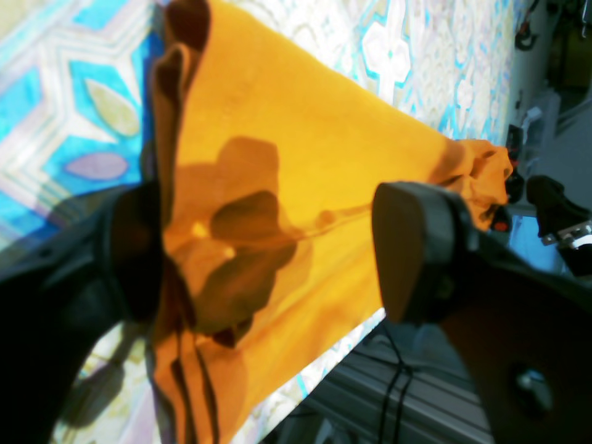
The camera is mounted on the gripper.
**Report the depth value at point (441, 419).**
around 11.0 in

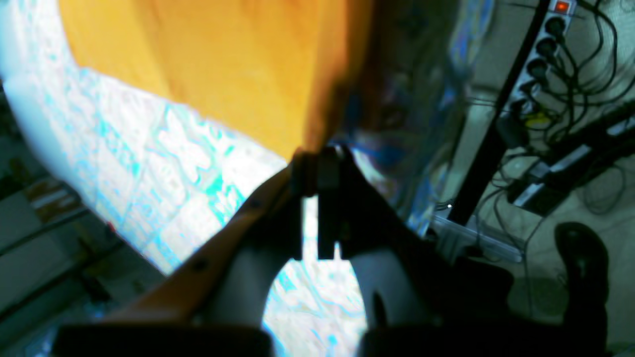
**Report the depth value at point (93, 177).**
around 24.0 in

